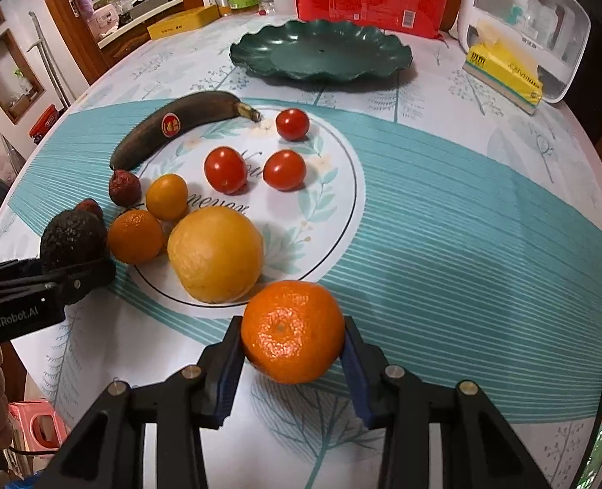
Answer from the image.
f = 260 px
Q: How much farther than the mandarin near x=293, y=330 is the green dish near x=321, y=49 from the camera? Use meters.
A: 0.19 m
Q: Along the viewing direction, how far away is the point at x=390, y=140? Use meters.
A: 0.20 m
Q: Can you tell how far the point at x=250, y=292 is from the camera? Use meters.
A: 0.15 m
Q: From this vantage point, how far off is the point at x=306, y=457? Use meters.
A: 0.11 m
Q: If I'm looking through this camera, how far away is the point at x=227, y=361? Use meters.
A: 0.08 m
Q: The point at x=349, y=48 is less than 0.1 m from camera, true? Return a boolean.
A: false
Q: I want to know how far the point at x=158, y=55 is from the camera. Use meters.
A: 0.36 m
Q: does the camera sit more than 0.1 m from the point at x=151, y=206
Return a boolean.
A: true
